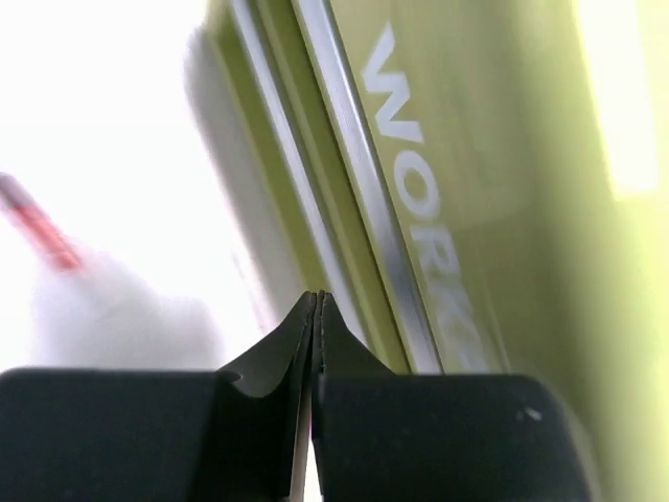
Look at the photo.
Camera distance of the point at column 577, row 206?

7.0 centimeters

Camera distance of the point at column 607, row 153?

6.8 centimeters

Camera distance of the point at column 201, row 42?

22.7 centimeters

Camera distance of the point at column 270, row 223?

25.0 centimeters

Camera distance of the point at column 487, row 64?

7.1 centimeters

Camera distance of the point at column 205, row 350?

24.1 centimeters

